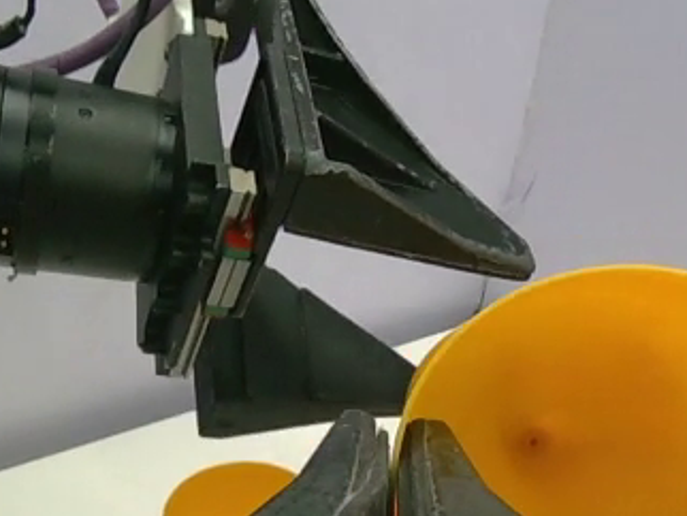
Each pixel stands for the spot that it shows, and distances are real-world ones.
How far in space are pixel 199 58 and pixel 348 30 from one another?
18.20 inches

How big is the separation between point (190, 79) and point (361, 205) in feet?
0.221

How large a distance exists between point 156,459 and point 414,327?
0.353 metres

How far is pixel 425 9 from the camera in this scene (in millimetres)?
736

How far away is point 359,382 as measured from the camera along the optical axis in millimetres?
283

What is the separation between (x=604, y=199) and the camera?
812 millimetres

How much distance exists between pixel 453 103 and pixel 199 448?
394 millimetres

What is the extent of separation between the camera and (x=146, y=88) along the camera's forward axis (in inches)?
12.36

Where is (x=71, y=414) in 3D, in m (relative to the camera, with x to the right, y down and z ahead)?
(-0.228, 0.133, 0.711)

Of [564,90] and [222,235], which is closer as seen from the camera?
[222,235]

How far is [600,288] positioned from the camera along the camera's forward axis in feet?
0.463

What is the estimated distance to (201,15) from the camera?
0.302 meters

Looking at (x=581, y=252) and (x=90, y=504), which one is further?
(x=581, y=252)

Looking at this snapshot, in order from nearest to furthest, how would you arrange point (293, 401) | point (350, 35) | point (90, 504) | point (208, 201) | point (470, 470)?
point (470, 470) < point (208, 201) < point (293, 401) < point (90, 504) < point (350, 35)

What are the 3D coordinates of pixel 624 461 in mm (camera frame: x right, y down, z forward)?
(57, 41, 164)

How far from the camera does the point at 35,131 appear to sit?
0.229m

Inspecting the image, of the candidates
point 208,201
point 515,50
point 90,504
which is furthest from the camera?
point 515,50

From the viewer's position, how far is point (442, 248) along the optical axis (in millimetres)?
233

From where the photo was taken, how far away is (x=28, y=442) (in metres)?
0.698

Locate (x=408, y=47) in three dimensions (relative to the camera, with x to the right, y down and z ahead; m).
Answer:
(0.058, -0.181, 0.745)

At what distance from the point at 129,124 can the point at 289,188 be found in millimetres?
58

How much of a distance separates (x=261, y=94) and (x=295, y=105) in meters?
0.020

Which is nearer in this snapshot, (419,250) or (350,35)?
(419,250)
